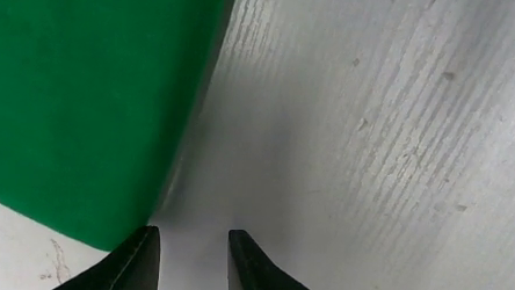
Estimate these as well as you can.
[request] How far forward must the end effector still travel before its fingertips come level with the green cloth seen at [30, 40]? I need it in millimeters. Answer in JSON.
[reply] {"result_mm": 39}
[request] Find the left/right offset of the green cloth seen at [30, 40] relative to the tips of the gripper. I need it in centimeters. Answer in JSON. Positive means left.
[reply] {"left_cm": 4.9}
